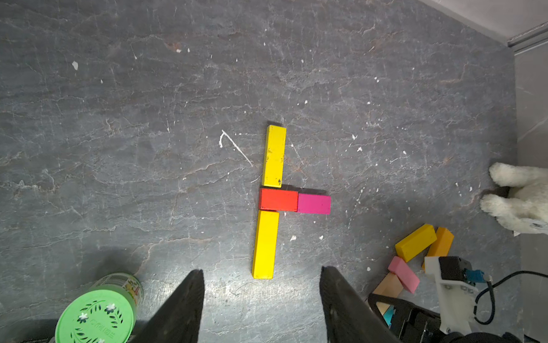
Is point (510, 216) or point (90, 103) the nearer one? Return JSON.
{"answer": "point (90, 103)"}

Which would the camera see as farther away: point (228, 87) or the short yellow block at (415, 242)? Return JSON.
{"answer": "short yellow block at (415, 242)"}

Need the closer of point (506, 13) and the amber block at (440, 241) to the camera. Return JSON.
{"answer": "amber block at (440, 241)"}

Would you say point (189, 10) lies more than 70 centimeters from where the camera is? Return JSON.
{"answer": false}

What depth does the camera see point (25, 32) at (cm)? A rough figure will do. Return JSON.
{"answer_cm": 24}

